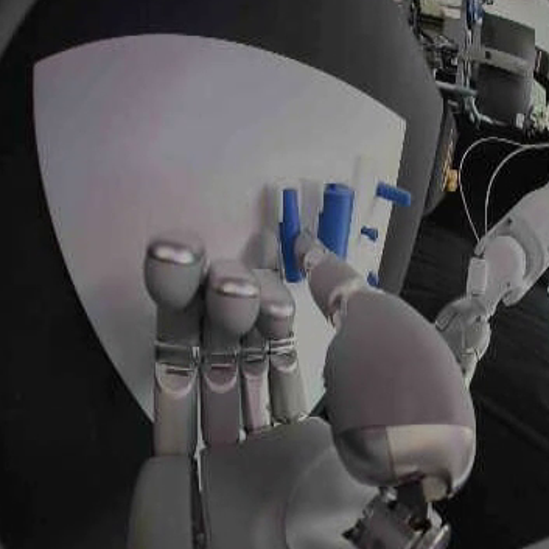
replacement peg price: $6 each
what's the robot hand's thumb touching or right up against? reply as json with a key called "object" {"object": "blue bar-shaped piece"}
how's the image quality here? a bit dim and soft
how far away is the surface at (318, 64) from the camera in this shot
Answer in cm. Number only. 12.5
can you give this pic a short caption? robot hand reaching over a white board
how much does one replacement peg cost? $6
